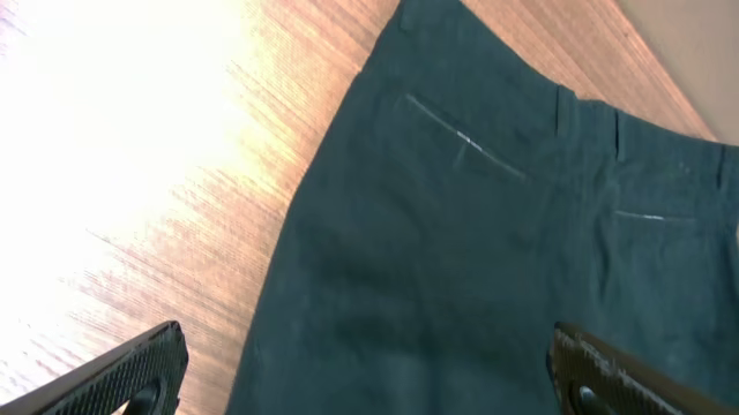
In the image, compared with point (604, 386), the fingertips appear higher.
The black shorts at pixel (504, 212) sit 24cm from the gripper's fingertips.
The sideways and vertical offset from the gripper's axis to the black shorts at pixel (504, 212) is 11cm to the right and 7cm down.
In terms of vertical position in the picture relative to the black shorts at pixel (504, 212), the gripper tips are further down.
